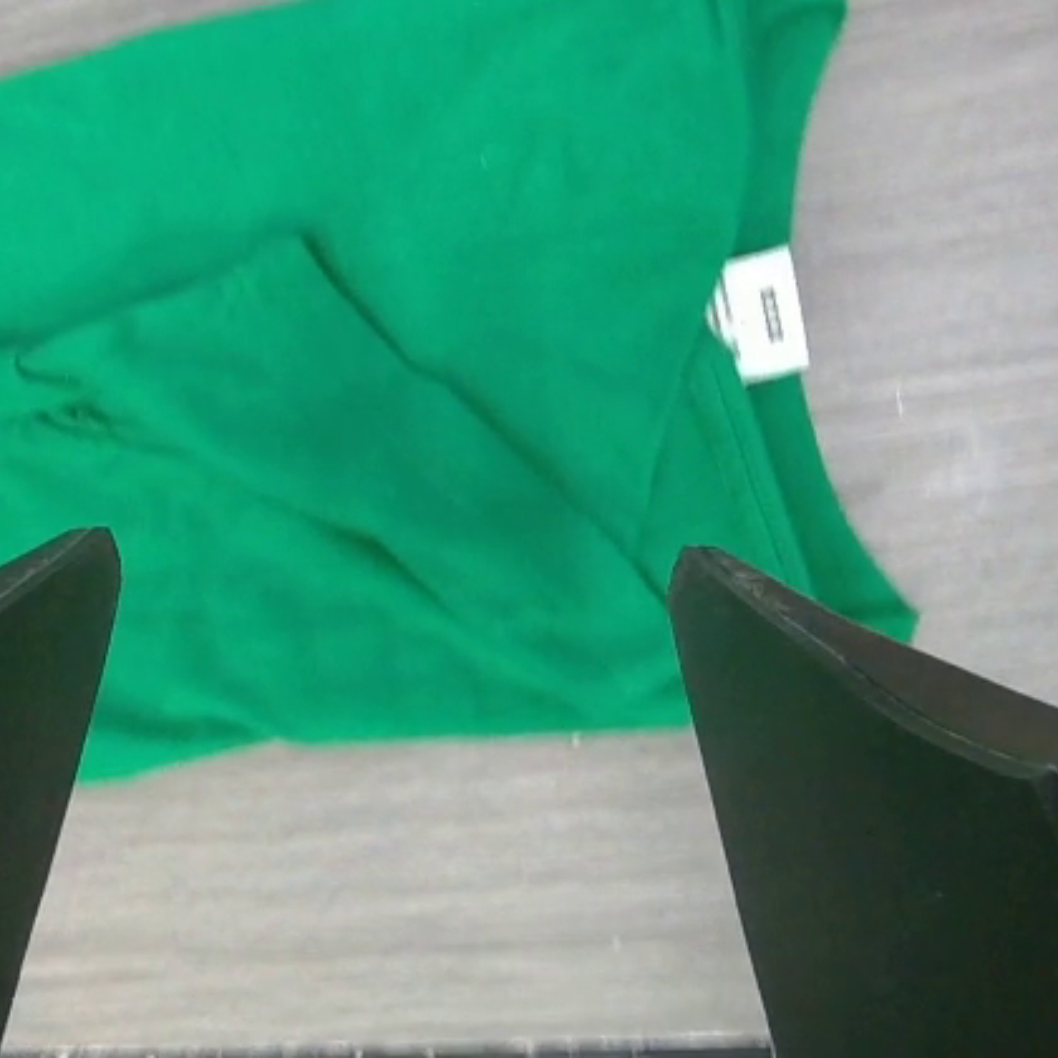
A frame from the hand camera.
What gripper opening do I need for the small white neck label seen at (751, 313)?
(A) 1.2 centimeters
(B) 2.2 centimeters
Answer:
B
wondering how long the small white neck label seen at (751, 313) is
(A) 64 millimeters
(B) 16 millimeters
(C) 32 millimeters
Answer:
C
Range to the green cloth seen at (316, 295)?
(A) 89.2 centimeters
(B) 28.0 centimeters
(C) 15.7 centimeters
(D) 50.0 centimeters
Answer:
B
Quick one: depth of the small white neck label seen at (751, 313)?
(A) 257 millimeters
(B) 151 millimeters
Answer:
A
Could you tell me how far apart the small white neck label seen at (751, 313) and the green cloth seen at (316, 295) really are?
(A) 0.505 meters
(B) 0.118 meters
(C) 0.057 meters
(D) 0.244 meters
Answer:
B
